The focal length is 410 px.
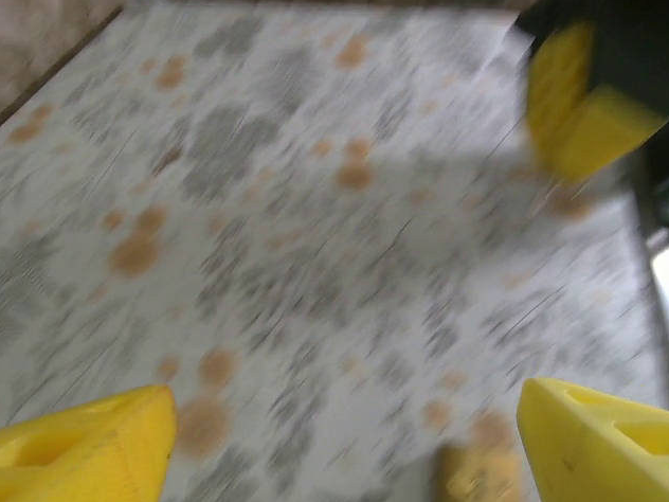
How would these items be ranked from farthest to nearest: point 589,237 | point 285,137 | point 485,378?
point 285,137 → point 589,237 → point 485,378

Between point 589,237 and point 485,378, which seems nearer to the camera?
point 485,378

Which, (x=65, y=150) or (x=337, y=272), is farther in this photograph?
(x=65, y=150)

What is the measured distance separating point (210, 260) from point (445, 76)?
1.176 ft

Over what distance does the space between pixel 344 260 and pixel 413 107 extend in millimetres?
223

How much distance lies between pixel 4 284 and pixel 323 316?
29.0cm

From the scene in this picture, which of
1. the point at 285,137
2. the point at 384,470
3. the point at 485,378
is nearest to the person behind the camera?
the point at 384,470

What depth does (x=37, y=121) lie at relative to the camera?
509 millimetres

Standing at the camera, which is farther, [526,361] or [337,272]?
[337,272]

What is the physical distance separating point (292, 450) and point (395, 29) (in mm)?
551

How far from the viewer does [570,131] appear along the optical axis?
174 millimetres

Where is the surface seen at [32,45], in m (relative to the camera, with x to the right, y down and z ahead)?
(-0.413, -0.281, 0.563)

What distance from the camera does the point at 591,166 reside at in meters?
0.18

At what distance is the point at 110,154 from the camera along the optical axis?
46.2cm

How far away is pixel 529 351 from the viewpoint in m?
0.30

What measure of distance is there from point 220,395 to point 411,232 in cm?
20.6

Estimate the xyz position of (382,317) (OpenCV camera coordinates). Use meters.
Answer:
(0.038, 0.052, 0.324)

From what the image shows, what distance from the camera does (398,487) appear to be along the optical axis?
0.26 meters

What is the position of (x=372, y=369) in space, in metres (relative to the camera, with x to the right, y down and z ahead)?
(0.027, 0.086, 0.300)

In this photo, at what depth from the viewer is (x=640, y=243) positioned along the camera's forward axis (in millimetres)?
346

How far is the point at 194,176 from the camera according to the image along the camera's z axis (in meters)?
0.43

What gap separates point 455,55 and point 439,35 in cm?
5.4

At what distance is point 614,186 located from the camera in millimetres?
383
